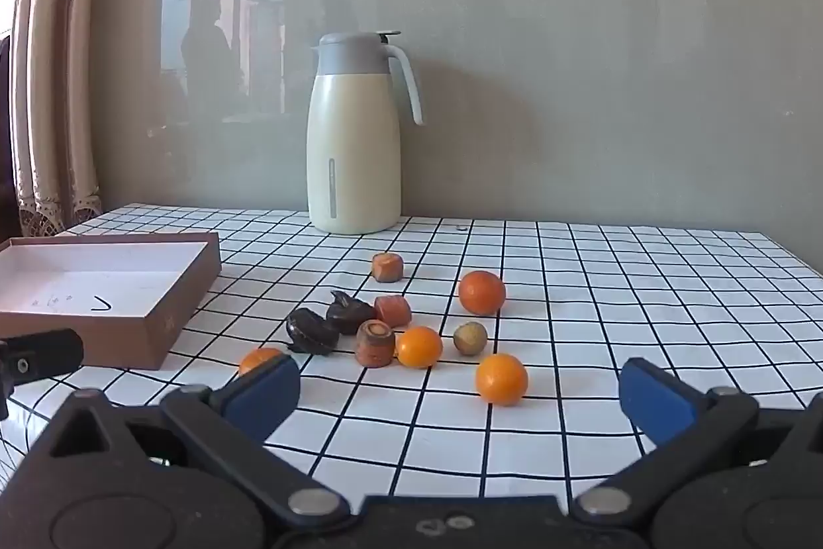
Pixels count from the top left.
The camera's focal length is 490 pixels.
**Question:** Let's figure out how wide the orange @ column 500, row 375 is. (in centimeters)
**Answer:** 3.5 cm

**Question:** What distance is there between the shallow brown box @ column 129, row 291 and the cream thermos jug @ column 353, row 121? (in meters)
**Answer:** 0.352 m

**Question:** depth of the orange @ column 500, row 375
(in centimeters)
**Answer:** 31.3 cm

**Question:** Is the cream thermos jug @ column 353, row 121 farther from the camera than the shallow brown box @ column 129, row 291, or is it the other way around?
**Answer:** the cream thermos jug

